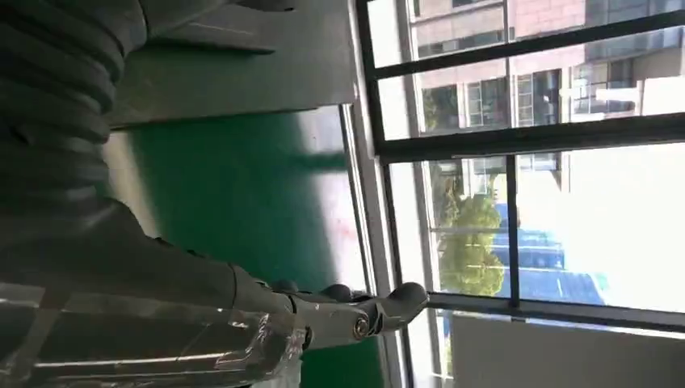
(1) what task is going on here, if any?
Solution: No clear task is visible; the hand is just held out without anything visibly in its grip.
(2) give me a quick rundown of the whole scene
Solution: The view looks turned on its side, with a dark robot hand and ribbed sleeve on the left over a shiny green surface. Dark-framed windows fill the right side, showing buildings and a tree in bright daylight. There's a plain grey surface along the top left.
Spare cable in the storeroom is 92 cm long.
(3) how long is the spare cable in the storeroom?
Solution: The spare cable is 92 cm long.
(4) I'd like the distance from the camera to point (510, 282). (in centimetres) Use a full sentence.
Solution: The distance from the camera to point (510, 282) is 247cm.
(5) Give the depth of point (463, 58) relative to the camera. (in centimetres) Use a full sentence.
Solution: In camera coordinates, point (463, 58) has a depth of 230cm.
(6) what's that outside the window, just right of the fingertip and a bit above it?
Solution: a leafy green tree
